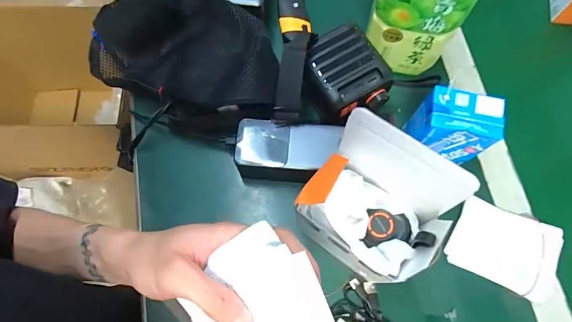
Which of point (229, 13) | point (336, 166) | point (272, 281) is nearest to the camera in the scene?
point (272, 281)

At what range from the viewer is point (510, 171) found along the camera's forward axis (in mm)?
429

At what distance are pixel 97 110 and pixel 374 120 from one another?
3.799 feet

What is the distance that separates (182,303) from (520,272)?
33.7 cm

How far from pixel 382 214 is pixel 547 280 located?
215 millimetres

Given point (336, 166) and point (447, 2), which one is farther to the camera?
point (447, 2)

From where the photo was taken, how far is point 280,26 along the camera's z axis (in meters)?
0.464

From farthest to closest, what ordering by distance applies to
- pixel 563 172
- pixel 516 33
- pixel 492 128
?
pixel 516 33 > pixel 563 172 > pixel 492 128

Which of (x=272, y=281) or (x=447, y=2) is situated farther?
(x=447, y=2)

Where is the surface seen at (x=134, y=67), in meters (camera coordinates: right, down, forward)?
(-0.180, -0.112, 0.432)

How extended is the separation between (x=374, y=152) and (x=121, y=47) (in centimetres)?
34.1

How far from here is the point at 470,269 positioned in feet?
1.266

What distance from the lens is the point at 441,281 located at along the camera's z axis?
38.7 cm

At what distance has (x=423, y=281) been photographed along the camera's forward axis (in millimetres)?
386

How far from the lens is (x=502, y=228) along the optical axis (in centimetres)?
38.4

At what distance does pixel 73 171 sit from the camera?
3.419ft

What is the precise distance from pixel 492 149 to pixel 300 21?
0.279m

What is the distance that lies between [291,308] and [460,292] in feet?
0.812

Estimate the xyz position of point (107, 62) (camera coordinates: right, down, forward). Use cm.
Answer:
(-21.3, -11.8, 43.4)

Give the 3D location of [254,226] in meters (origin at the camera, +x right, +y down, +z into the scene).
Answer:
(-0.019, 0.041, 0.228)

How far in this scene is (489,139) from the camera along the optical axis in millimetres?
329

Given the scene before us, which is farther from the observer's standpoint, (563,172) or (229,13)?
(563,172)

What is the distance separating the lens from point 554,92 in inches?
20.56
